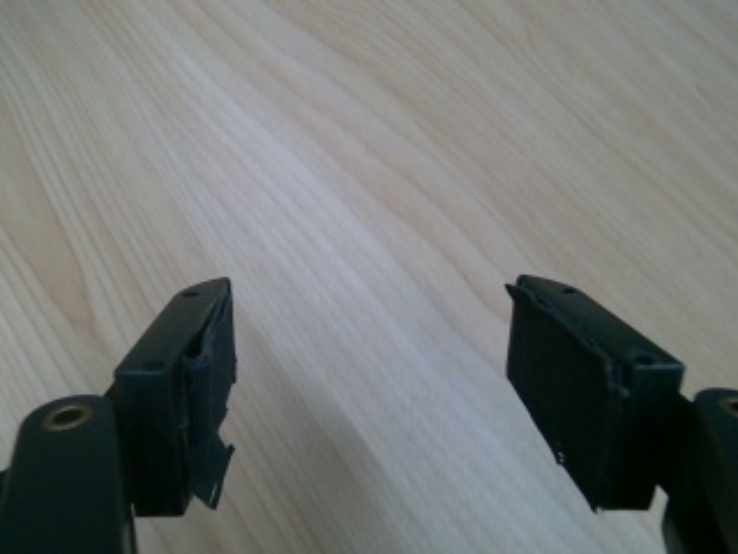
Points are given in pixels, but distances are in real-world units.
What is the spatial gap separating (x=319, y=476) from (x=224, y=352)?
2.33 inches

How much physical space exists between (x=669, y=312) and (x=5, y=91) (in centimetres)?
24.6

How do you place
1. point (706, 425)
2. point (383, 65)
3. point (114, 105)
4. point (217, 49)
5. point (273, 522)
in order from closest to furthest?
point (706, 425), point (273, 522), point (114, 105), point (217, 49), point (383, 65)

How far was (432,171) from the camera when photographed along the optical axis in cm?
19.1

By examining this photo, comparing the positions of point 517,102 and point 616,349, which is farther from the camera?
point 517,102

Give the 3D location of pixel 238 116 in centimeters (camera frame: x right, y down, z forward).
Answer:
(-4.7, -5.8, 17.8)

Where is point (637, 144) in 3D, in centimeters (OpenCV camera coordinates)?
(11.9, -5.9, 23.1)

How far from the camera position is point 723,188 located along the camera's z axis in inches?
9.18

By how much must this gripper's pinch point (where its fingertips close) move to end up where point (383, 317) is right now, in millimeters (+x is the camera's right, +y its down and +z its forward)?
(4, 6, 46)

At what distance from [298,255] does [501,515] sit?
0.10 m

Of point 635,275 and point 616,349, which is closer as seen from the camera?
point 616,349

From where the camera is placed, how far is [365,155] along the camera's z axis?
0.19 m

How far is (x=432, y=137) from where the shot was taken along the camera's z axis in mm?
200

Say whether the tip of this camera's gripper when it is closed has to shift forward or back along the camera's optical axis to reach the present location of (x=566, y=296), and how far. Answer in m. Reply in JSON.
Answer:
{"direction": "back", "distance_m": 0.021}

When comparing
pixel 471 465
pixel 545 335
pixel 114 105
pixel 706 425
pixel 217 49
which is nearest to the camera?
pixel 706 425

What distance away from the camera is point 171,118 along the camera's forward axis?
0.557ft

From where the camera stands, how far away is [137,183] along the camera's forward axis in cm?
15.5

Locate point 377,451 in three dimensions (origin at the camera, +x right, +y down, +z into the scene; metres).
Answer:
(0.002, 0.048, 0.140)

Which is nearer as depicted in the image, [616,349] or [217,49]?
[616,349]

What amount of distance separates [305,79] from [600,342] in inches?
6.26

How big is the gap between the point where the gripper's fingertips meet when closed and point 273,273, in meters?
0.05

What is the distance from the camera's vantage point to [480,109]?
21.5 cm

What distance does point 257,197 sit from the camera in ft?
0.54

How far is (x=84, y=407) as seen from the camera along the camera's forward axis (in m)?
0.06

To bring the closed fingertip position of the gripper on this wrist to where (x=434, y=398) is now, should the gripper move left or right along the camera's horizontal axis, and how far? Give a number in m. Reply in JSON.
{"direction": "right", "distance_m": 0.019}

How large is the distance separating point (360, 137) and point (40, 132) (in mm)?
109

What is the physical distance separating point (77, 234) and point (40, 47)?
0.08 m
